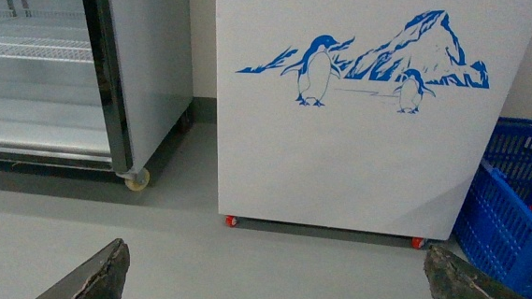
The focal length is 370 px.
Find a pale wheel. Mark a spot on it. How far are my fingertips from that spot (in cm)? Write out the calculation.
Where the fingertips would meet: at (275, 256), depth ≈ 10.2 cm
Pale wheel: at (137, 179), depth ≈ 99.3 cm
Forward = object depth - fingertip depth = 99.3 - 10.2 = 89.1 cm
Right of the fingertips ≈ -28.8 cm
Down from the fingertips ≈ -1.5 cm
Total distance = sqrt(forward^2 + right^2 + down^2) = sqrt(89.1^2 + (-28.8)^2 + (-1.5)^2) = 93.7 cm
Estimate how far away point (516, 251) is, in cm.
70.1
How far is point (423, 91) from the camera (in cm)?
65.9
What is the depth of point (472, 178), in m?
0.74
